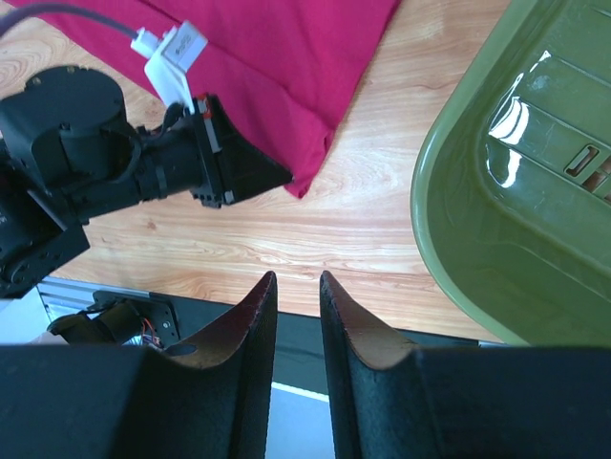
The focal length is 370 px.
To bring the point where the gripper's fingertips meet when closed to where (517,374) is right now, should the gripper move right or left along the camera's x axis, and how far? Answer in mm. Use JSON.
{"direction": "right", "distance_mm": 20}

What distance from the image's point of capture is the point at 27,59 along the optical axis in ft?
1.79

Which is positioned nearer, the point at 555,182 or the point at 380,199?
the point at 555,182

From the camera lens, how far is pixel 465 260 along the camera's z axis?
0.21 m

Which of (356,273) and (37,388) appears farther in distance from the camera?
(356,273)

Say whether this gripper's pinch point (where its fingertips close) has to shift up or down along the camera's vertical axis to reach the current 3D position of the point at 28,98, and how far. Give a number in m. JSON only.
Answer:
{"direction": "up", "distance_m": 0.097}

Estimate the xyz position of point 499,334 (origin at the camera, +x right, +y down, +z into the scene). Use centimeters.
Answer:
(10.2, 5.4, 18.8)

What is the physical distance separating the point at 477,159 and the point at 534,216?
2.51 inches

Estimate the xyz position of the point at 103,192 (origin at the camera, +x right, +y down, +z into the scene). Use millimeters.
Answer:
(-153, -27, 285)

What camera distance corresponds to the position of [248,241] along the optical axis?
1.541 ft

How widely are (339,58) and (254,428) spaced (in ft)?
1.08

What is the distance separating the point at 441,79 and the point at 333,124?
10.5 cm

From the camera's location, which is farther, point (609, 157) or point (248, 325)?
point (609, 157)

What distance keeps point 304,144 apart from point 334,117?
0.04 m

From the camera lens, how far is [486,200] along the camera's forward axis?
0.30 meters

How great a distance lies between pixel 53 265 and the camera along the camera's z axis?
27.0 centimetres

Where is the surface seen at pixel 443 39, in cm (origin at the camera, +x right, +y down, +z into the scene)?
(11.6, -15.3, 29.8)

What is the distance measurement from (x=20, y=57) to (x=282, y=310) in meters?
0.54

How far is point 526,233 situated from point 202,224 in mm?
372

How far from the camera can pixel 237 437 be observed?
6.7 centimetres

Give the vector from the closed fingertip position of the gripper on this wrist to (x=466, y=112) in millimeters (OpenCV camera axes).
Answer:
(79, -74, 23)

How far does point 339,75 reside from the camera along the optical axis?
0.34m

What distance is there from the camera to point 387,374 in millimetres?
44

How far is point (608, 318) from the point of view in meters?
0.24

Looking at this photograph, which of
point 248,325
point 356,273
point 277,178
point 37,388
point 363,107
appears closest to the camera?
point 37,388

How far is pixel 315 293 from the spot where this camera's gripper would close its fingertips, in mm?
307

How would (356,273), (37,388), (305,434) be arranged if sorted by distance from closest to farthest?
(37,388) → (356,273) → (305,434)
